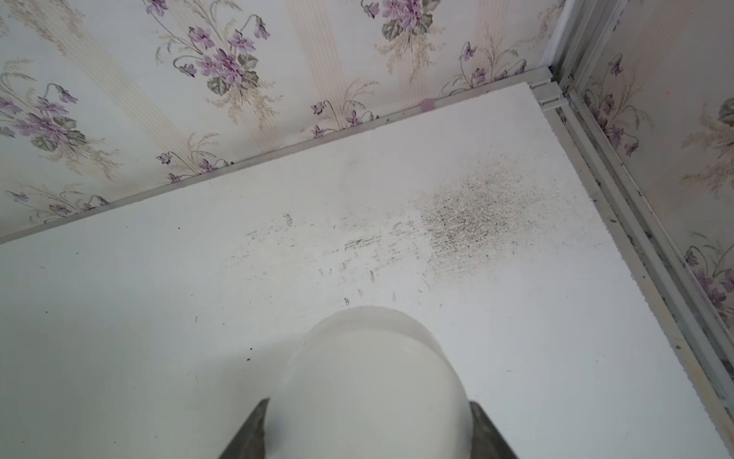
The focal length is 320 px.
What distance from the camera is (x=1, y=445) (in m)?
0.37

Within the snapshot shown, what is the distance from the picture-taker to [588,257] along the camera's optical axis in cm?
33.8

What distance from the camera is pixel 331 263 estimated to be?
0.39 m

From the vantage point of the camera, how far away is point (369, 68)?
0.43 m

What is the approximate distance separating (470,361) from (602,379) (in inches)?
4.70

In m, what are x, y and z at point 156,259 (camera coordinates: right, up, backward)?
(-0.282, -0.039, -0.432)

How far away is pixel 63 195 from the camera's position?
499 millimetres

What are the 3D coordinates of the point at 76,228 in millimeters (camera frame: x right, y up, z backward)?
(-427, 1, -475)

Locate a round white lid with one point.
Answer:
[368, 418]

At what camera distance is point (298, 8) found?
36.4 centimetres

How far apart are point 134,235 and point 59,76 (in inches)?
7.49

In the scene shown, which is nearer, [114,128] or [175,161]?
[114,128]

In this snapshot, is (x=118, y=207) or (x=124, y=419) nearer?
(x=124, y=419)

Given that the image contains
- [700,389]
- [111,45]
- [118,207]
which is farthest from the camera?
[118,207]

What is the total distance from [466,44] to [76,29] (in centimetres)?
44.3

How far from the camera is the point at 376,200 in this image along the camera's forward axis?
1.341 ft

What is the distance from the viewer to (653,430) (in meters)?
0.27

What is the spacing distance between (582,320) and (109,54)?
1.878 feet
